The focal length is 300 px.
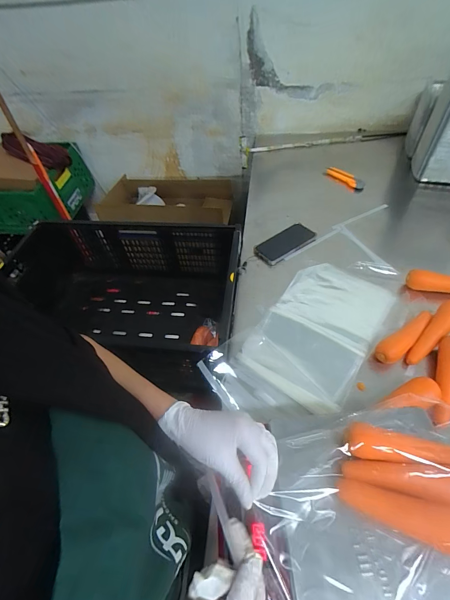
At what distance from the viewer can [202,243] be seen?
2.842 ft

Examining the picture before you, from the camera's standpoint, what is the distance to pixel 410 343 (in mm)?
564

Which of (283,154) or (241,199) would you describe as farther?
(241,199)

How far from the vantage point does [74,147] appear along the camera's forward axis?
1463 mm

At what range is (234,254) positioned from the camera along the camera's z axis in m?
0.808

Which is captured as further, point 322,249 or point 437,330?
point 322,249

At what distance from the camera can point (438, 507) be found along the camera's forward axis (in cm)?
32.3

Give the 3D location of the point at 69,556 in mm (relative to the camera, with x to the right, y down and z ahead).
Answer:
(-89, 147, 170)

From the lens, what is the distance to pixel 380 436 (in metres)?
0.371

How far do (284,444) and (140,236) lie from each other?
702 millimetres

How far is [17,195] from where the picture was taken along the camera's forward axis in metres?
1.239

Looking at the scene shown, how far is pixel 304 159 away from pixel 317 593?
3.988 feet

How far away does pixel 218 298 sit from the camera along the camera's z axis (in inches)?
36.34

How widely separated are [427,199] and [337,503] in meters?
0.989

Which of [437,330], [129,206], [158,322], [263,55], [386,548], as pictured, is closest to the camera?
[386,548]

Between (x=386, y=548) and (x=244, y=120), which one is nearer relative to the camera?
(x=386, y=548)

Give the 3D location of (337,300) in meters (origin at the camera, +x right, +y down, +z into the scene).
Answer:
(0.253, 0.002, 0.671)

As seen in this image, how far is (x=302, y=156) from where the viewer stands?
114.9 centimetres

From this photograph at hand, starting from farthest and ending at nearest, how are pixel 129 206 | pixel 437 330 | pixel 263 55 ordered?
pixel 129 206
pixel 263 55
pixel 437 330

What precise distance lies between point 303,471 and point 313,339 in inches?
11.32

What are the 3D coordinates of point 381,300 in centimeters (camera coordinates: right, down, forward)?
(34.7, 0.0, 66.1)

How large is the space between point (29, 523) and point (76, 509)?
25 mm

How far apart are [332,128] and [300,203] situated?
50.1 centimetres
